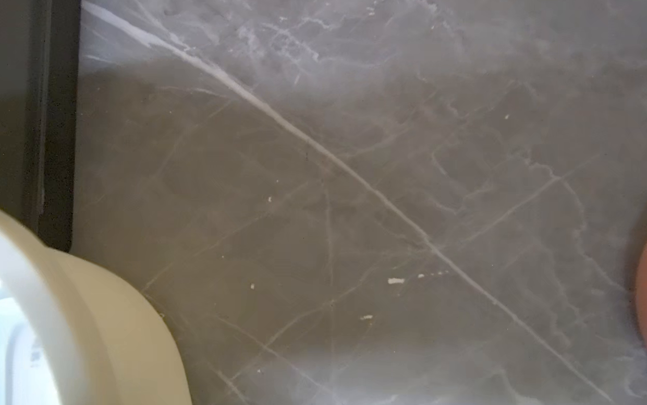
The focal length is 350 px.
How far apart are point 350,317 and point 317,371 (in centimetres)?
2.4

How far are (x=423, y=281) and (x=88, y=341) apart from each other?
0.114 m

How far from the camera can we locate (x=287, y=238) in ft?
0.473

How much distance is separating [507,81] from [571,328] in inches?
3.45

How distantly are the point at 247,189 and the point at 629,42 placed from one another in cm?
14.9

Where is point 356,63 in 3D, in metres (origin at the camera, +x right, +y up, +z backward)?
(0.012, 0.052, -0.154)

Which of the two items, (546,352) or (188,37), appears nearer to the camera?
(546,352)

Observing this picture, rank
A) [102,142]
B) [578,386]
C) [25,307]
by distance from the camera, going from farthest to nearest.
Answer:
1. [102,142]
2. [578,386]
3. [25,307]

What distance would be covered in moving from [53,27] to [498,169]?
0.192 metres

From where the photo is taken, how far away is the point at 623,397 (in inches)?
5.11

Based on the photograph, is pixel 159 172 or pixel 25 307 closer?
pixel 25 307

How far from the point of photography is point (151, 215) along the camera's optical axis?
14.9 cm

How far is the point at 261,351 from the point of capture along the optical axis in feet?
0.450

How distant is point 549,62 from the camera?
15.0cm

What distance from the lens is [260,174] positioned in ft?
0.489

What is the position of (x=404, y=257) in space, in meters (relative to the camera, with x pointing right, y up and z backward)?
(0.031, -0.021, -0.141)

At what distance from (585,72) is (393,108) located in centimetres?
6.8

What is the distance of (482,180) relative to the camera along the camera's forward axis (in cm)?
14.4

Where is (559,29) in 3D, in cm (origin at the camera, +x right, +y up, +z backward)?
(8.6, 5.9, -15.1)

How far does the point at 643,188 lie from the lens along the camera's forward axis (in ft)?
0.462

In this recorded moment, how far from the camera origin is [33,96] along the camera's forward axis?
0.137m

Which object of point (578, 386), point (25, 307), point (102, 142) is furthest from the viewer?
point (102, 142)
